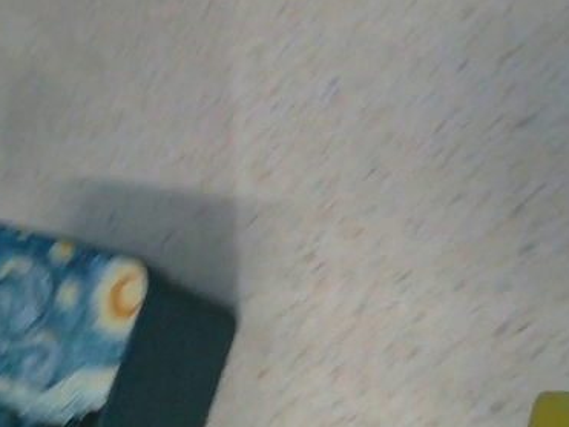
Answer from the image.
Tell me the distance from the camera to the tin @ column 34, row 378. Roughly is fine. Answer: ~271 mm.
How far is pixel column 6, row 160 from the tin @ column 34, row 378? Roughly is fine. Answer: ~273 mm.
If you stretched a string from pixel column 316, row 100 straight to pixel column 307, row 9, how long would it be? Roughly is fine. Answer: ~71 mm.
